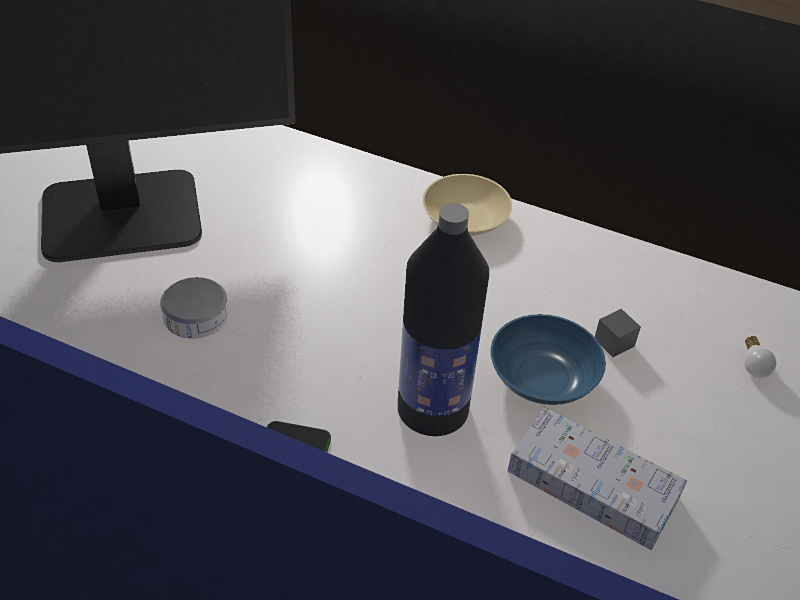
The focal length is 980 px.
Before I do anything, I need to know how wide the can at 194,307 is.
=> around 0.08 m
Say the depth of the can at 194,307.
=> around 1.25 m
How broad is the block at 617,332?
=> around 0.05 m
What depth would a depth sensor at the camera report for the block at 617,332?
=> around 1.24 m
